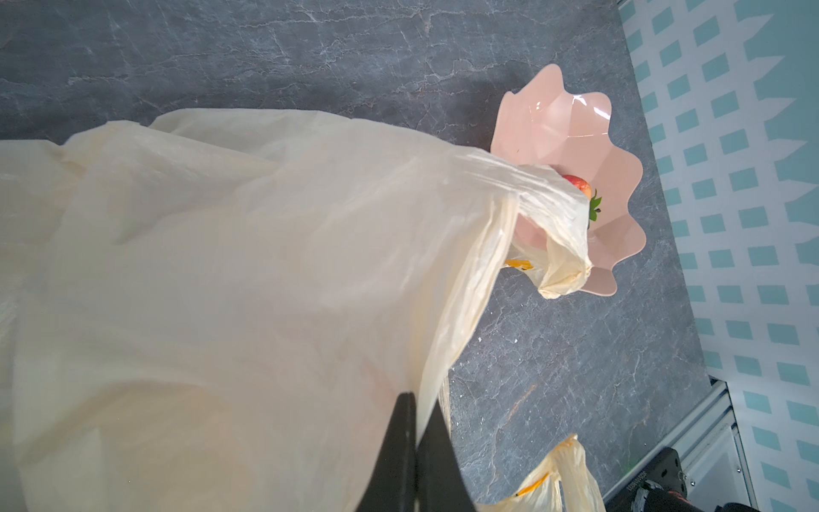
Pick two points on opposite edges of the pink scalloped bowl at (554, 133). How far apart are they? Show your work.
Actual size: about 24.4 cm
Edges: (524, 87), (635, 253)
Apparent size = sqrt((635 - 524)^2 + (253 - 87)^2) = 200 px
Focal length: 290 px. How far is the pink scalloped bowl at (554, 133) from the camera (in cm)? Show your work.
Depth = focal length * actual size / apparent size = 290 * 24.4 / 200 = 35.4 cm
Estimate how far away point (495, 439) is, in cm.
31.8
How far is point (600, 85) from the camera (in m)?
0.50
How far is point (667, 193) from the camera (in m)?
0.57
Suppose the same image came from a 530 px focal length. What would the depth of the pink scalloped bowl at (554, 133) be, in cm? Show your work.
Depth = focal length * actual size / apparent size = 530 * 24.4 / 200 = 64.7 cm
